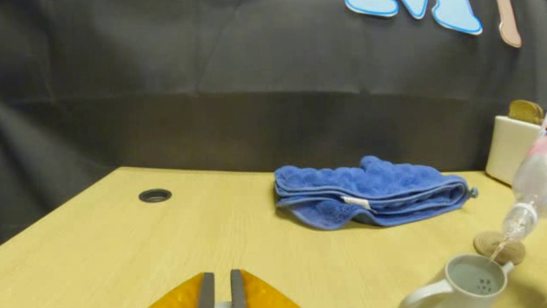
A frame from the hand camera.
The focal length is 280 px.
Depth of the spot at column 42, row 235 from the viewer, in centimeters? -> around 24.2 cm
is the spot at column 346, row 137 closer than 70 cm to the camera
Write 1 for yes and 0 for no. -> 1
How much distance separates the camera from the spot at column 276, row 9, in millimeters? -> around 473 mm
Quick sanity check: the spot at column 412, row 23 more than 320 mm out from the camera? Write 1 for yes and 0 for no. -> 1
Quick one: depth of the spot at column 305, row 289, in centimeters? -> around 24.0 cm
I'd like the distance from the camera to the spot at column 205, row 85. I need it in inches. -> around 19.7 in
